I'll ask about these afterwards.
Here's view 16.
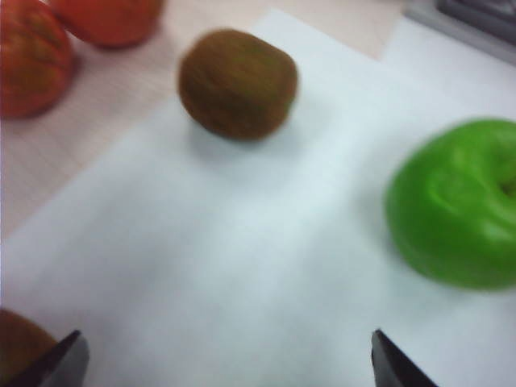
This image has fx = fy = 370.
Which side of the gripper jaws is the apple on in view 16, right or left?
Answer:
right
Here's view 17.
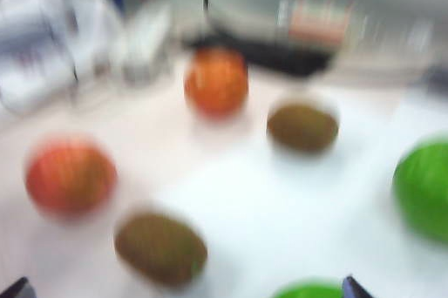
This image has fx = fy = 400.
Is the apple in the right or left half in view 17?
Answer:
right
